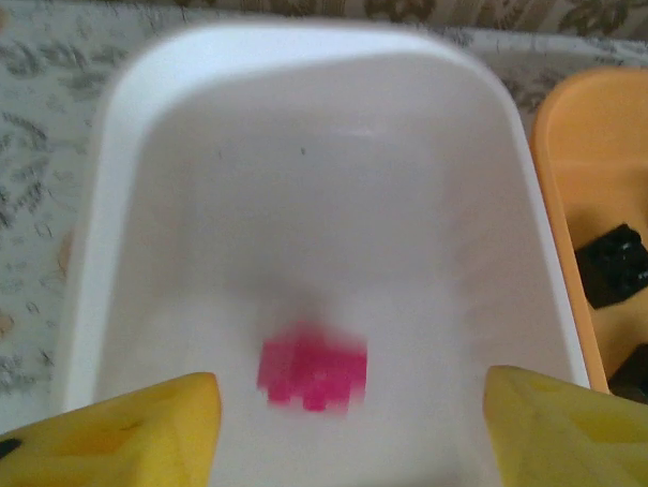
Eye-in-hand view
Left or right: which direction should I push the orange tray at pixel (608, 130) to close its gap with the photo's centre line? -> left
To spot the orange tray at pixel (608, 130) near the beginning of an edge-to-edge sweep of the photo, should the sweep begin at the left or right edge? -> right
